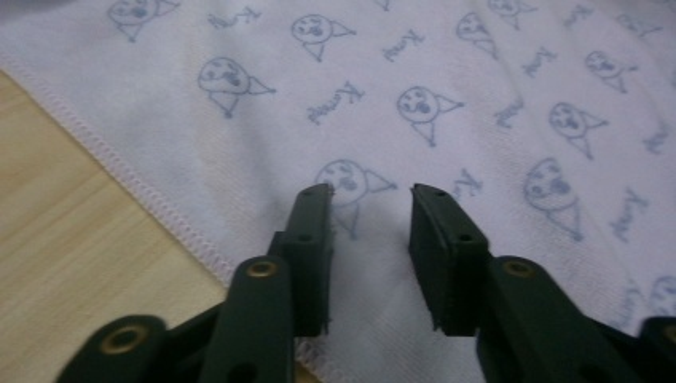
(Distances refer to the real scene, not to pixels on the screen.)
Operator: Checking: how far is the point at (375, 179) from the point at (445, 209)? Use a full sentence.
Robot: Going straight from the point at (375, 179) to the point at (445, 209) covers 0.046 m.
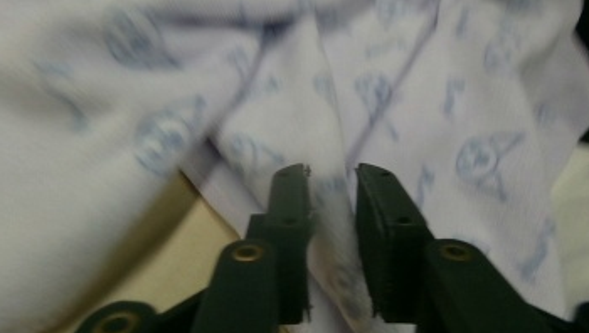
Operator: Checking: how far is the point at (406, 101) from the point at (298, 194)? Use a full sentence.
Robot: Going straight from the point at (406, 101) to the point at (298, 194) covers 0.111 m.
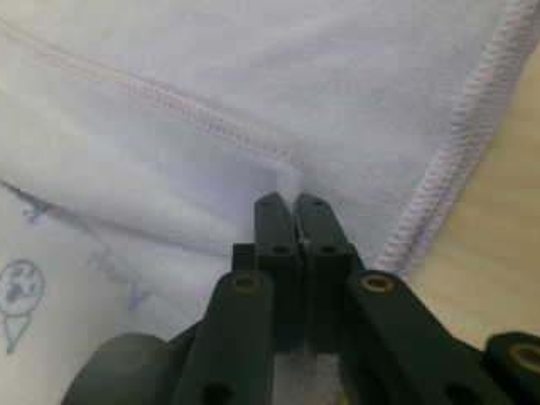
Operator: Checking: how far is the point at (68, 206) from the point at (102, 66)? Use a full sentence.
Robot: Going straight from the point at (68, 206) to the point at (102, 66) covers 0.074 m.
